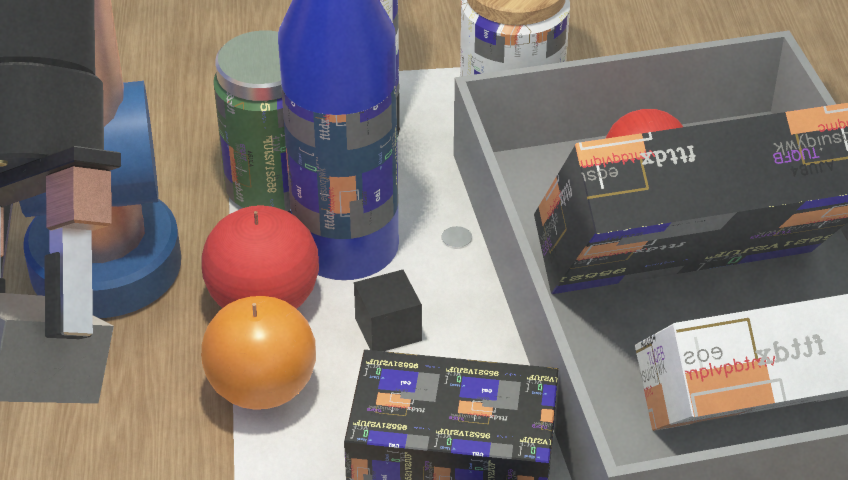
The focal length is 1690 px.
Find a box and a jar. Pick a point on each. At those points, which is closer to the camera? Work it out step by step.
Box: pixel (449, 419), depth ~ 101.9 cm
Jar: pixel (252, 120), depth ~ 117.6 cm
Depths: 101.9 < 117.6
Answer: box
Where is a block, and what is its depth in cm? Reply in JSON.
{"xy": [388, 311], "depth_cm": 112.2}
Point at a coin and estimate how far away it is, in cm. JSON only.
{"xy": [456, 237], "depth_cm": 122.2}
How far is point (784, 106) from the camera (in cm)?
129.6
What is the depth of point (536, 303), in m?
1.09
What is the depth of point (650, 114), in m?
1.22
